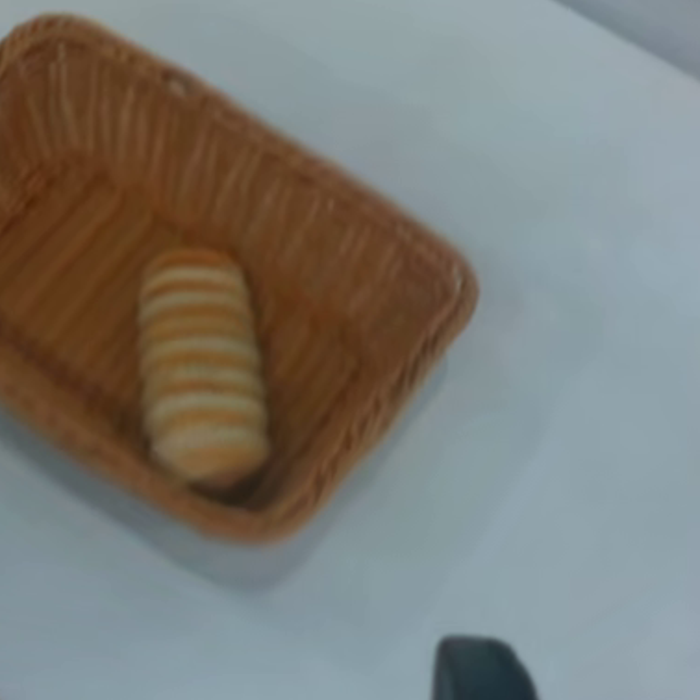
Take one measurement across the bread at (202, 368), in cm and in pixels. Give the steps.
Real size ≈ 6.4 cm
Edges: (139, 373), (261, 365)
Size in pixels = √((261 − 139)² + (373 − 365)²) = 122 px
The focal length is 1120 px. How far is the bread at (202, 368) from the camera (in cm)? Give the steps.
Distance from the camera = focal length × real size ÷ size in pixels = 1120 × 6.4 ÷ 122 = 58.8 cm
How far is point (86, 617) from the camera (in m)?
0.582
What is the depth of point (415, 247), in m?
0.575
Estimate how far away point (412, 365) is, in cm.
54.0
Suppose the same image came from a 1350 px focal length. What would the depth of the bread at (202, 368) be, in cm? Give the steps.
Distance from the camera = focal length × real size ÷ size in pixels = 1350 × 6.4 ÷ 122 = 70.8 cm
